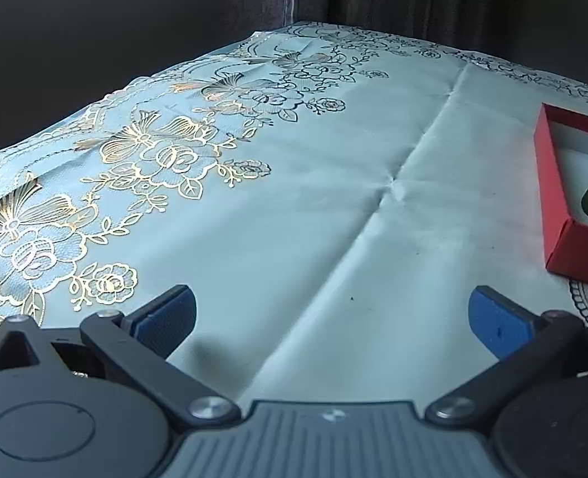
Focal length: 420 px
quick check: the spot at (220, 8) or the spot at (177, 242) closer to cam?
spot at (177, 242)
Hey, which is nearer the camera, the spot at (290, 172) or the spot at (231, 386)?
spot at (231, 386)
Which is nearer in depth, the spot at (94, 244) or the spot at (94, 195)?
spot at (94, 244)
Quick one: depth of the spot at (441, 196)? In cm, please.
24.2
